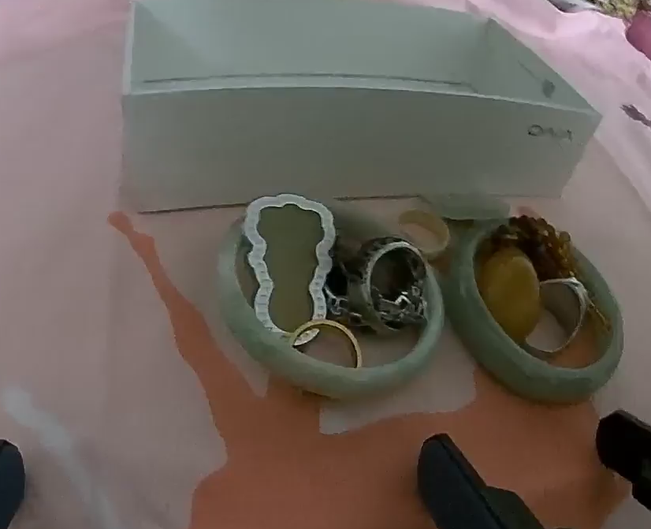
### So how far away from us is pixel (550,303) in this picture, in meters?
about 0.154 m

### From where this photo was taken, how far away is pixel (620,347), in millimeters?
about 142 mm

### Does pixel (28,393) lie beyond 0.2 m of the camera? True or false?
false

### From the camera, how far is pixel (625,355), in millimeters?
about 154 mm

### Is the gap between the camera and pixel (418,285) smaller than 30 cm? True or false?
true

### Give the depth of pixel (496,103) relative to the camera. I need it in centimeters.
about 15.8 cm

